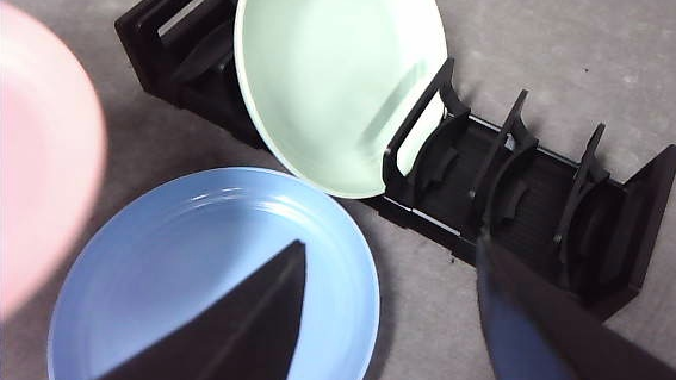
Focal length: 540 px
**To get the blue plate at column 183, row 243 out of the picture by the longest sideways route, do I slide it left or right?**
Right

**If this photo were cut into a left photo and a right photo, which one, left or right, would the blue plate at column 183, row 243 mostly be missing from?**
Right

